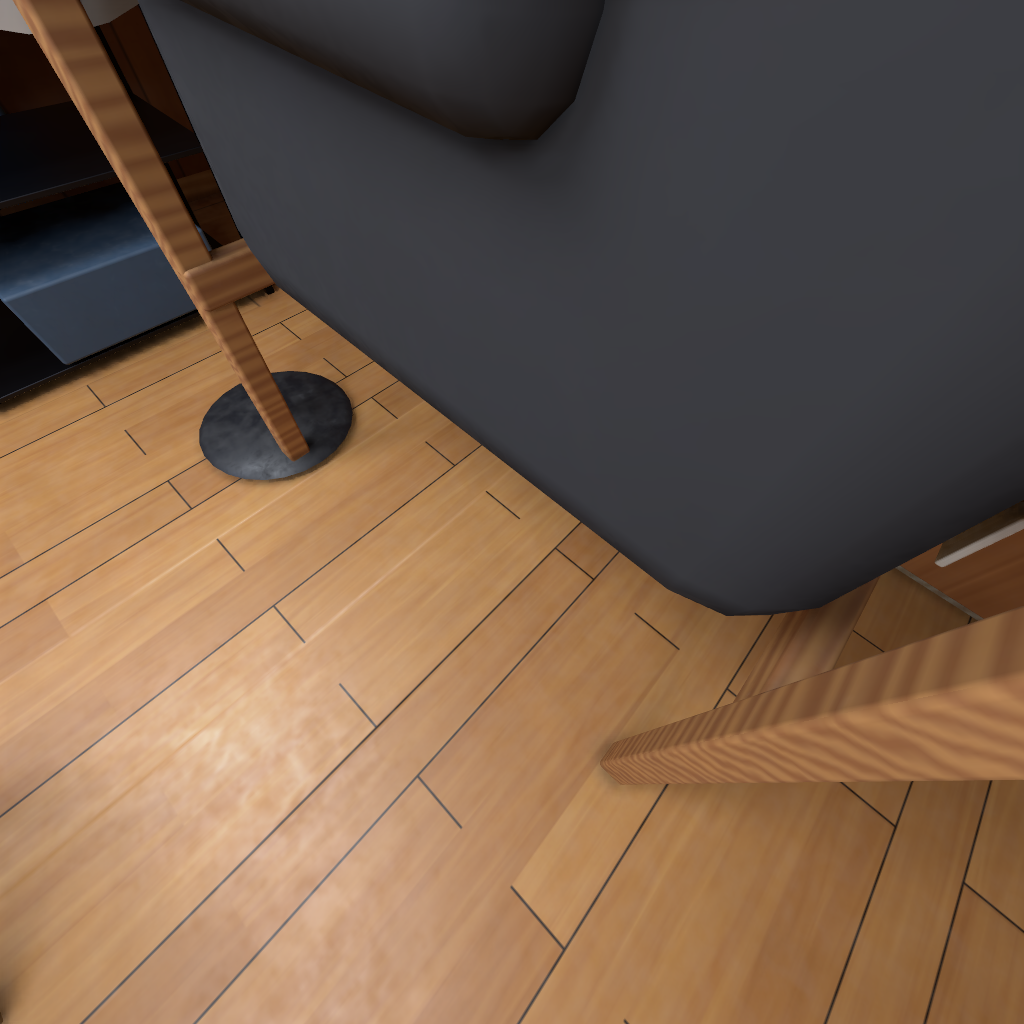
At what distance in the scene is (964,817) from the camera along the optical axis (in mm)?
933

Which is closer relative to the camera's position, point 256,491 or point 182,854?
point 182,854

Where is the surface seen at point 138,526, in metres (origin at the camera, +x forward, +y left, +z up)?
(1.171, 0.974, -0.038)

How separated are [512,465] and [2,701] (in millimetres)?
1227

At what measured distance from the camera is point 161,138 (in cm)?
131.1

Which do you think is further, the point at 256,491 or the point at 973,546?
the point at 256,491

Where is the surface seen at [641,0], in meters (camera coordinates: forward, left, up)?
(0.194, -0.056, 0.221)

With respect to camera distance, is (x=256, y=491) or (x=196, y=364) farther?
(x=196, y=364)

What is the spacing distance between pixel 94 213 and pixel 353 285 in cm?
159.5

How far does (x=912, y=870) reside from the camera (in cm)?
88.1

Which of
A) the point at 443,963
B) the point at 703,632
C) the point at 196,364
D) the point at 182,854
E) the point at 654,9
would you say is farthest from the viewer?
the point at 196,364

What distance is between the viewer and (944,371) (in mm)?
206

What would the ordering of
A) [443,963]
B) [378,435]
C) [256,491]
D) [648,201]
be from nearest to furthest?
1. [648,201]
2. [443,963]
3. [256,491]
4. [378,435]

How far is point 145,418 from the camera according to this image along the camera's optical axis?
135.7 cm

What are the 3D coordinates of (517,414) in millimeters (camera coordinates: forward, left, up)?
(455, -6, 99)

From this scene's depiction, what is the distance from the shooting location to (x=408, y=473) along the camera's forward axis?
1.307 metres

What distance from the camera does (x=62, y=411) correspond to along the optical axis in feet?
4.440

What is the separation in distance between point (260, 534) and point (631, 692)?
3.310 ft

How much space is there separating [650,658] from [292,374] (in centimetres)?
135.7

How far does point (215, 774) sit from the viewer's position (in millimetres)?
898

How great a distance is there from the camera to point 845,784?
0.952 metres

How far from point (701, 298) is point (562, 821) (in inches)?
38.22

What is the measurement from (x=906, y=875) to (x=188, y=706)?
1.492 m
